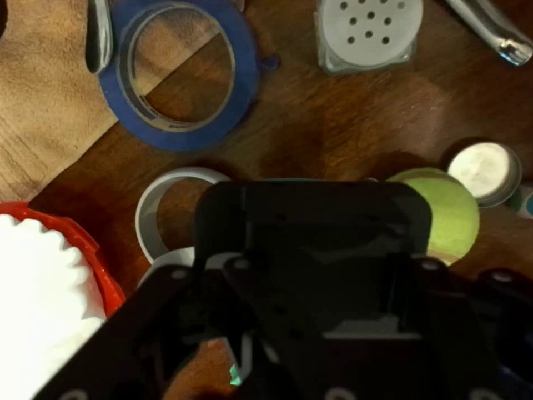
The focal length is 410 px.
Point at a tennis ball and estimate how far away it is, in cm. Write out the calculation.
Pixel: (449, 198)
Edges: (420, 168), (466, 253)
Size in pixels = sqrt((466 - 420)**2 + (253 - 168)**2) = 97 px
Physical size ~ 5.5 cm
Distance = focal length * physical size / size in pixels = 410 * 5.5 / 97 = 23.2 cm
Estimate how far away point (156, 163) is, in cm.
31.8
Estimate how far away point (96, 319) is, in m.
0.29
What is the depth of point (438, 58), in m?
0.26
